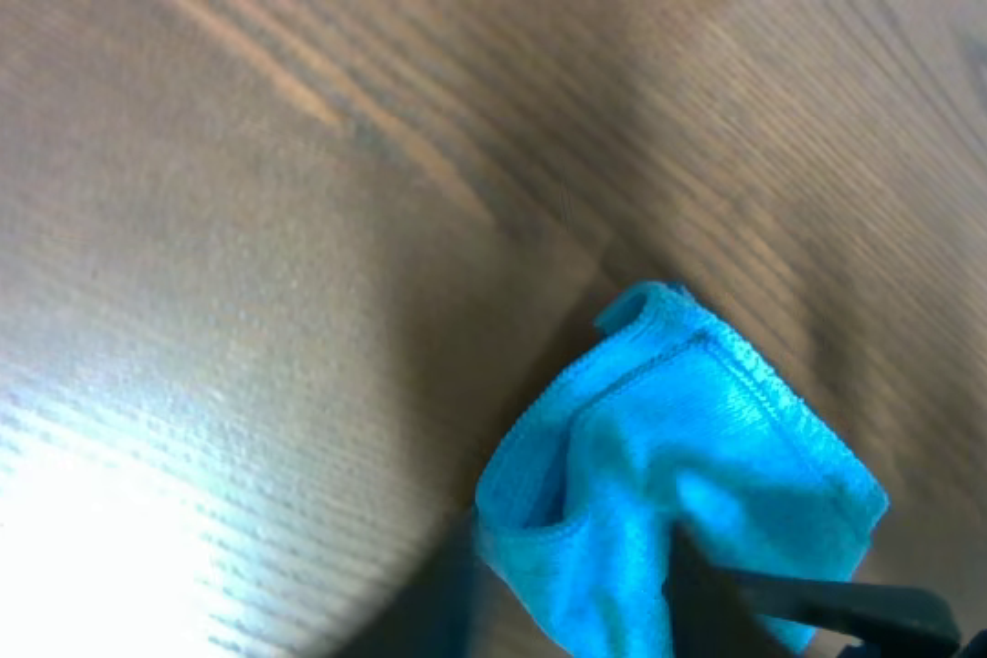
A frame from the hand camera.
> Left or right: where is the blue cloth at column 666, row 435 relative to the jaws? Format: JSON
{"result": "right"}
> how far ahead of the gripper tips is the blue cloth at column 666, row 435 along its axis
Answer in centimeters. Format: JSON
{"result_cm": 10.5}
